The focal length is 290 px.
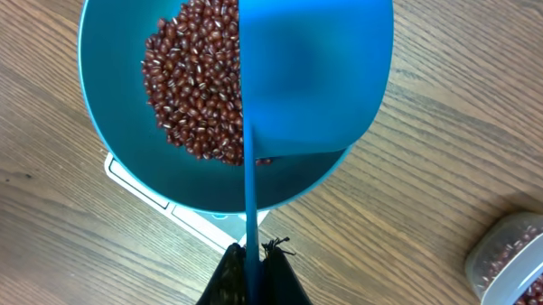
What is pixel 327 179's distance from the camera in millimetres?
266

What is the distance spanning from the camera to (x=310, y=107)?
91 mm

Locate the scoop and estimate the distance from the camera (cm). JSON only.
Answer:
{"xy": [315, 74], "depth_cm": 8.7}

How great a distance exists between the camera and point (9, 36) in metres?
0.273

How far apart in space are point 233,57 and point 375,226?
0.629 feet

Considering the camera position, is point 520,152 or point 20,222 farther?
point 20,222

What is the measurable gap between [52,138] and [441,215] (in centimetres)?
37.9

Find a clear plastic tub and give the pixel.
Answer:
(519, 263)

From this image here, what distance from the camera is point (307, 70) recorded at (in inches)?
3.38

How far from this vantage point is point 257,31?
8.0cm

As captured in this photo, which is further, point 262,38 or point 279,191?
point 279,191

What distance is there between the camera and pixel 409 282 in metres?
0.276

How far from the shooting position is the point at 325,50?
8.5 cm

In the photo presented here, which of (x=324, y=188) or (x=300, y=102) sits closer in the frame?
(x=300, y=102)

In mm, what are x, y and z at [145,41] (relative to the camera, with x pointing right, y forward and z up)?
(-89, 203, 78)

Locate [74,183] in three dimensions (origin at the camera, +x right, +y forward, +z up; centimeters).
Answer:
(-20.4, 29.6, -3.2)

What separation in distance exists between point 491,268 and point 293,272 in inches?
9.02

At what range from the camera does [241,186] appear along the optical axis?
0.656 ft

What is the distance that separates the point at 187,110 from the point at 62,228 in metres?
0.225
